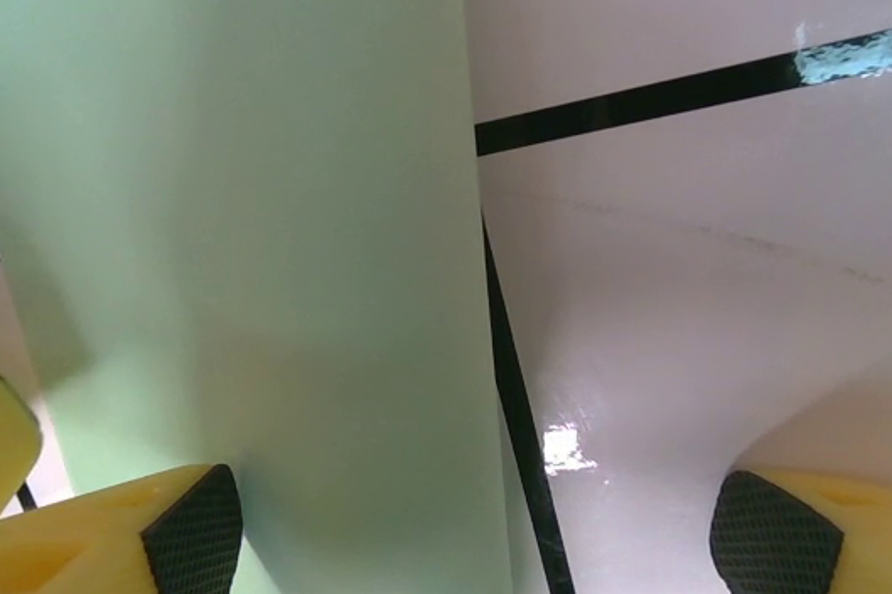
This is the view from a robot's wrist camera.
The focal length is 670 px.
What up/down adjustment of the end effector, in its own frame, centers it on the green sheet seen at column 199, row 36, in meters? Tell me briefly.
Move 0.058 meters up.
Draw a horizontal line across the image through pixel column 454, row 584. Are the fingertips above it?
Yes.
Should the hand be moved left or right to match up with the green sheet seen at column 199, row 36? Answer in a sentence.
For alignment with the green sheet seen at column 199, row 36, the direction of travel is left.
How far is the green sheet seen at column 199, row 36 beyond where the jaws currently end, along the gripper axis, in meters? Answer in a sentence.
To be level with the green sheet seen at column 199, row 36, the gripper must still advance 0.024 meters.
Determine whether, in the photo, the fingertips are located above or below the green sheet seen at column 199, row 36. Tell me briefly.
In the photo, the fingertips are below the green sheet seen at column 199, row 36.
